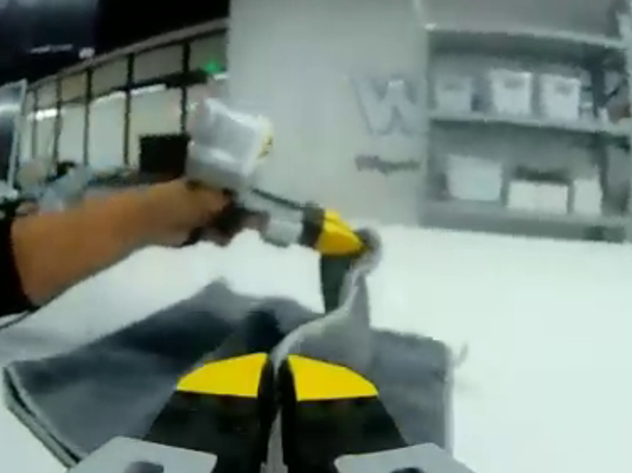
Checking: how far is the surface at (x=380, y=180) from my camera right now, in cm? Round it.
279 cm
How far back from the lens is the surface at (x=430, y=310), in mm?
505 mm
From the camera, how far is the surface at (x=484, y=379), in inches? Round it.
13 in
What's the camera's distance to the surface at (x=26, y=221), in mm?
267 mm
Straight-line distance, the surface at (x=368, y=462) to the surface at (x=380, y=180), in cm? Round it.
281 cm
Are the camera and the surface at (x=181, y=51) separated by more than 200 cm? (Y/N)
Y
